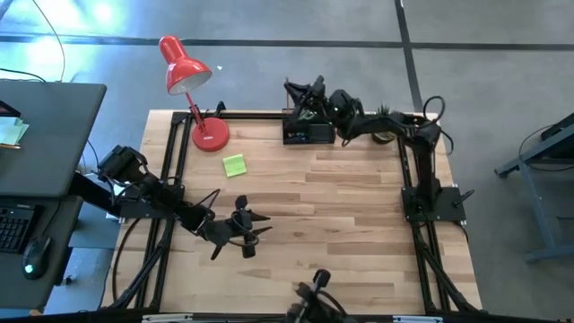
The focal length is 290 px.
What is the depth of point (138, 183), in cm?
76.1
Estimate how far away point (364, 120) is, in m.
0.859
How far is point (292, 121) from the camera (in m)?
0.920
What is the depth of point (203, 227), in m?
0.794
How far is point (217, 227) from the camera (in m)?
0.755
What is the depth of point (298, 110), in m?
0.884
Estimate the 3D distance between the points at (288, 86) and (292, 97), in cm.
3.8
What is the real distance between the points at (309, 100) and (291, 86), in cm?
10.7
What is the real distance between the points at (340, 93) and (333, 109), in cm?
4.9
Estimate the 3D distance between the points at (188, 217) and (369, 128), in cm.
56.9
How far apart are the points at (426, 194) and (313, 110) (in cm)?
44.1
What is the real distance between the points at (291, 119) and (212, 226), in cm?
40.6
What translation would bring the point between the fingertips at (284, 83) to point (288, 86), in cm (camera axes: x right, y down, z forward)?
1.2, 1.1, -1.0
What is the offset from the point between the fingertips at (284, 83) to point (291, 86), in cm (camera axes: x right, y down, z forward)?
2.1, 1.0, -0.4
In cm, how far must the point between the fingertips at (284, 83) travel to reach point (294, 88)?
3.6
